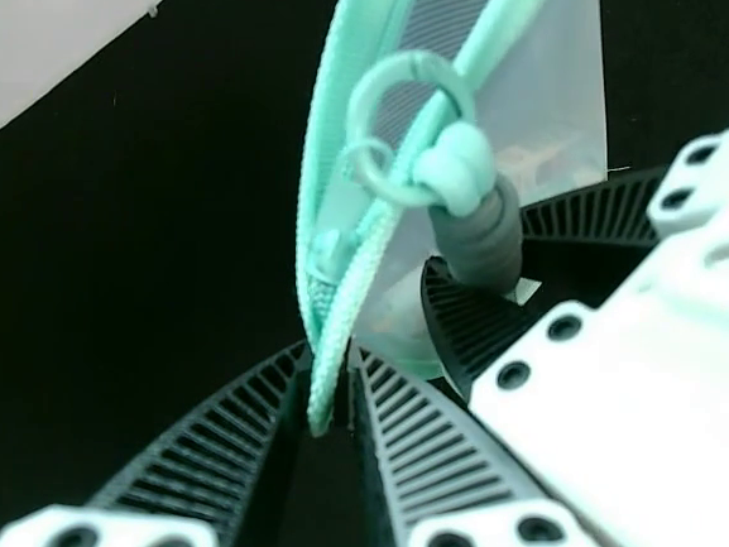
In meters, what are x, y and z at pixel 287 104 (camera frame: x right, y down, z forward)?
(-0.044, -0.096, 0.324)

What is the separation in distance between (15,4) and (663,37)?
0.385 metres

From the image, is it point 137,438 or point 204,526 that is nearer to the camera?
point 204,526

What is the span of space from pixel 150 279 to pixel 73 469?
0.451 ft

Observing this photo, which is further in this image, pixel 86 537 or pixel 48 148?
pixel 48 148

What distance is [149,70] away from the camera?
34.8 centimetres

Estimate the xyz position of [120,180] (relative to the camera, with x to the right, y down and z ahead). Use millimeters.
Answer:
(-152, -58, 358)

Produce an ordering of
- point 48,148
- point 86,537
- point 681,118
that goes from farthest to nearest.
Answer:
1. point 48,148
2. point 681,118
3. point 86,537

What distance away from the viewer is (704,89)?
263mm

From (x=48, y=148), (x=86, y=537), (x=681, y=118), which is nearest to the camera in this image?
(x=86, y=537)

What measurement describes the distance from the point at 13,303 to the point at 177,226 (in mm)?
136

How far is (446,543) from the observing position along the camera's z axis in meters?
0.077

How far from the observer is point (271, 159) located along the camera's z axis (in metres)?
0.329

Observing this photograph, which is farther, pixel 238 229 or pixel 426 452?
pixel 238 229

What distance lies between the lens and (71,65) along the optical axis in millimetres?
360

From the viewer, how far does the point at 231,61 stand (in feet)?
1.091

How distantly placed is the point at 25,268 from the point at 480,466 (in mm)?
379

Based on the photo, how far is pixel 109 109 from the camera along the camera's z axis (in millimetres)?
357

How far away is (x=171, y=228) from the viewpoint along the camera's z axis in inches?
13.75

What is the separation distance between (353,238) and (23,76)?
1.138 ft

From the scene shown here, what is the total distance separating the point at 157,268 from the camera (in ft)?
1.159

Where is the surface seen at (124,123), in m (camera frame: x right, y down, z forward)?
(-0.149, -0.093, 0.355)

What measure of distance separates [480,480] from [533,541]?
0.042 feet
